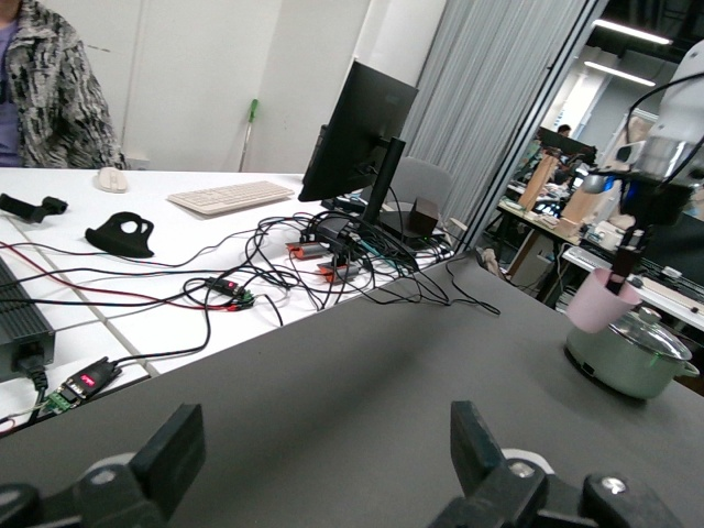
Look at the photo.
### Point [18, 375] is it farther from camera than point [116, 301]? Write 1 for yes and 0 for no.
0

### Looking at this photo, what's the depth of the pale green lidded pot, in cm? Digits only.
97.8

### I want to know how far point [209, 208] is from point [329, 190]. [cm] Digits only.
30.8

